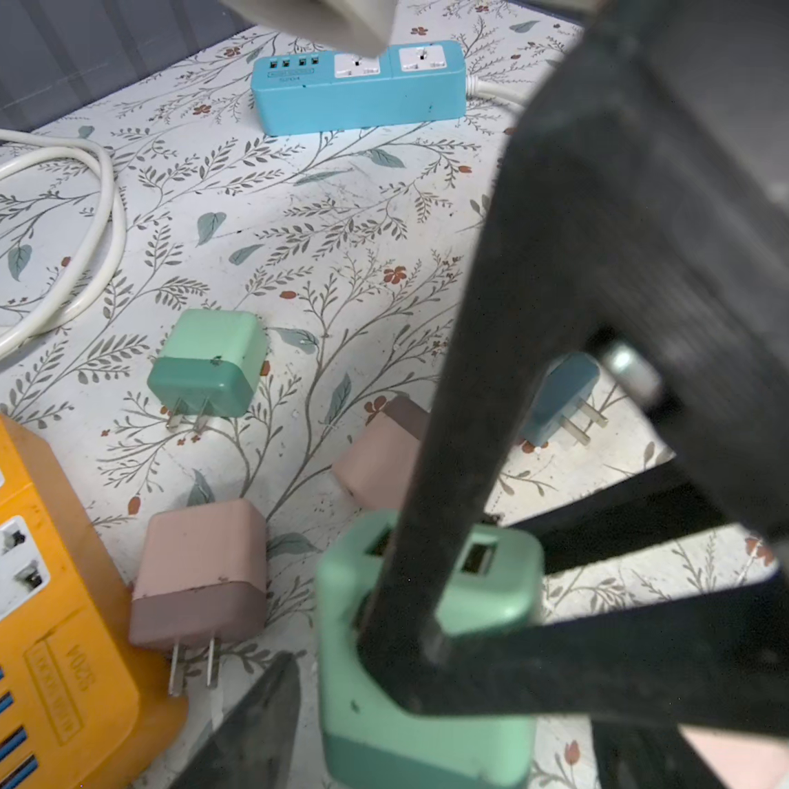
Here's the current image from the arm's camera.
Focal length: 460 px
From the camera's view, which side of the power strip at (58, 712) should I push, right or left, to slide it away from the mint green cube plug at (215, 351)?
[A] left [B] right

B

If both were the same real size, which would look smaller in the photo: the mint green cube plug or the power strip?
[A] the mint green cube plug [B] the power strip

A

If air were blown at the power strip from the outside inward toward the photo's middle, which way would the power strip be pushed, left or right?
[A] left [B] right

B

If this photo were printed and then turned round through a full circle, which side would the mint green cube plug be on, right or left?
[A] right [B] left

B

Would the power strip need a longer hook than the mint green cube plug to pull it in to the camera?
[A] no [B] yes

A

